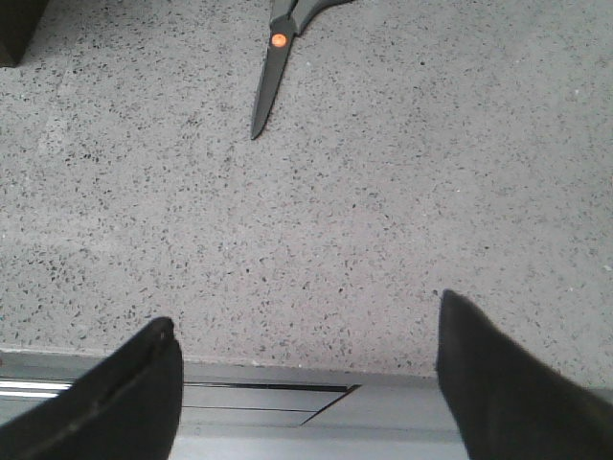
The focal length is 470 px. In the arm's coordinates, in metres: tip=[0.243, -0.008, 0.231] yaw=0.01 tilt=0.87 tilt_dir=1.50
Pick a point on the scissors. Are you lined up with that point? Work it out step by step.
Scissors: pixel (290, 16)
Spot straight below the gripper: (292, 413)
Gap right in the image: about 0.000 m
Gap up in the image: about 0.259 m
Image right, in the arm's axes = (cos(yaw), sin(yaw)) = (cos(0.01), sin(0.01)) = (1.000, 0.010)
Image up, in the arm's axes = (-sin(yaw), cos(yaw)) = (-0.010, 1.000)
Move = gap right * image right + gap up * image up = 0.000 * (1.000, 0.010) + 0.259 * (-0.010, 1.000) = (-0.003, 0.259) m
Goal = tip + move = (0.243, -0.008) + (-0.003, 0.259) = (0.240, 0.251) m
Length of the move = sqrt((-0.003)^2 + 0.259^2) = 0.259 m
Lined up (within 0.02 m)? 0.259 >= 0.02, so no
